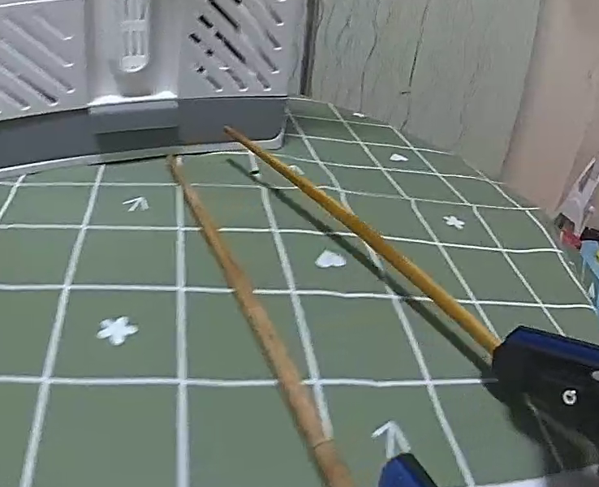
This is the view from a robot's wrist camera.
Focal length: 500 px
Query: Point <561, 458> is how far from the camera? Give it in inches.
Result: Its depth is about 6.6 in.
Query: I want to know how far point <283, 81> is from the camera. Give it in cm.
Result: It's roughly 32.7 cm from the lens.
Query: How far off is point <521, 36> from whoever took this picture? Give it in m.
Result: Maybe 0.798 m.
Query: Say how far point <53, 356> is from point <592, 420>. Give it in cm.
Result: Close to 19.3 cm.
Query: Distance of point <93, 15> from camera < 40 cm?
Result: yep
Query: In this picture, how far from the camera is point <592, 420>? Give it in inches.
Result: About 5.6 in.
